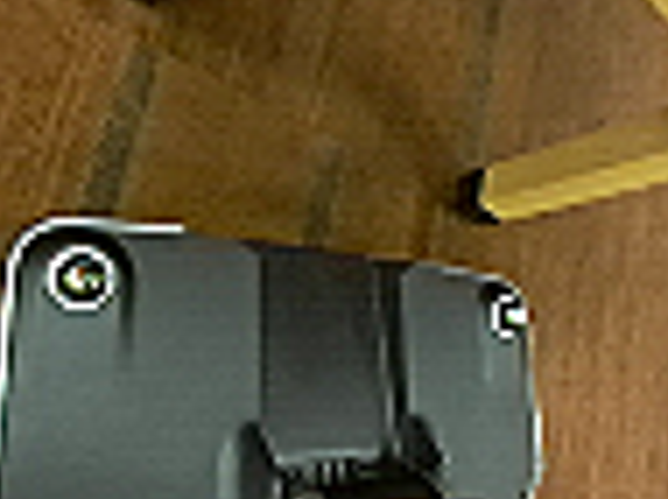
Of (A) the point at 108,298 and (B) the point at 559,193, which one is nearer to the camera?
(A) the point at 108,298

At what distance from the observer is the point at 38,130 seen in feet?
2.825

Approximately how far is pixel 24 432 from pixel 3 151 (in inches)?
16.99

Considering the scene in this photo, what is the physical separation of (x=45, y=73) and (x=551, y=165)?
0.763 meters

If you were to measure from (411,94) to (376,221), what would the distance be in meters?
0.264

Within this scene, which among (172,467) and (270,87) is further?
(270,87)

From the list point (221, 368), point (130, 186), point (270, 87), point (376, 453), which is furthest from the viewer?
point (270, 87)

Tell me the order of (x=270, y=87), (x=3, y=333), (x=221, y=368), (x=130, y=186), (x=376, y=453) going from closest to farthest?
1. (x=3, y=333)
2. (x=221, y=368)
3. (x=376, y=453)
4. (x=130, y=186)
5. (x=270, y=87)

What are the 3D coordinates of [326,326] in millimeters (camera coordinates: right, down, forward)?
(-7, 91, 751)

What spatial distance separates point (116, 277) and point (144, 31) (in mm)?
487

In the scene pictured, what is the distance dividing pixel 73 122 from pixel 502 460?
71.9 centimetres

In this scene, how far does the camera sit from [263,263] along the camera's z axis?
740 millimetres

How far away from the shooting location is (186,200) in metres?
0.950

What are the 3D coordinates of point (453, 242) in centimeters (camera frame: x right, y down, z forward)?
(23.1, -1.3, 121.2)

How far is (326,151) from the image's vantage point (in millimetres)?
1085

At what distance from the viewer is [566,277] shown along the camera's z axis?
1.369 metres

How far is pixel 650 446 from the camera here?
1463 millimetres

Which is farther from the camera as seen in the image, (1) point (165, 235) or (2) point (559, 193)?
(2) point (559, 193)

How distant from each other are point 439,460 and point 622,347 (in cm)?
88.5

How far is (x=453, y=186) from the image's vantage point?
1231mm

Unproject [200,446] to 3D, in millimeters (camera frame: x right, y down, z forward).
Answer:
(-125, 188, 618)

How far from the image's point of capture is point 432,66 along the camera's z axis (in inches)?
48.67

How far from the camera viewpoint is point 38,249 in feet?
1.893
